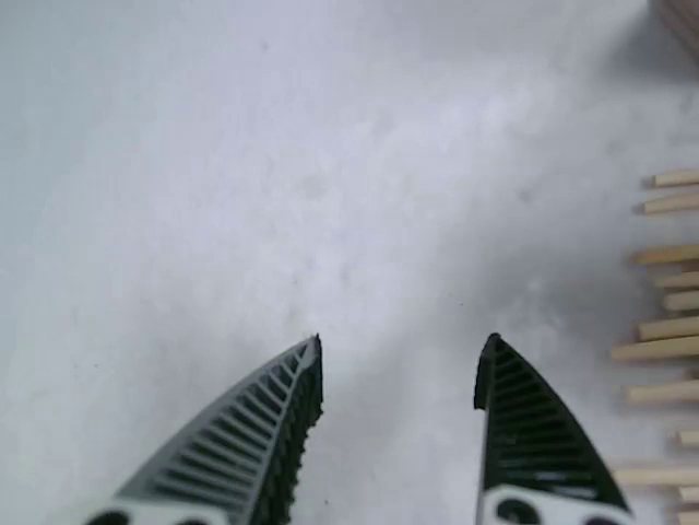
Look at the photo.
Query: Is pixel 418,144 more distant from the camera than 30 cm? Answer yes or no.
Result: No
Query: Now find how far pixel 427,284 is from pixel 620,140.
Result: The vector from pixel 620,140 to pixel 427,284 has a length of 8.5 cm.
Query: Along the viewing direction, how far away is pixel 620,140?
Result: The distance between the lens and pixel 620,140 is 17.5 cm.
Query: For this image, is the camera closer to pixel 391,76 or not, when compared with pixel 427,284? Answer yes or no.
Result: No
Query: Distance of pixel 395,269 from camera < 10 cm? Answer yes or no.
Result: No
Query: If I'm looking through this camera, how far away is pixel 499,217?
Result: From where the picture was taken, pixel 499,217 is about 18.0 cm away.
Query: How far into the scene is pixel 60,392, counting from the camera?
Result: The camera is separated from pixel 60,392 by 21.6 cm.
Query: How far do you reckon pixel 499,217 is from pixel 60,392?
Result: In the real scene, pixel 499,217 and pixel 60,392 are separated by 19.8 cm, point to point.
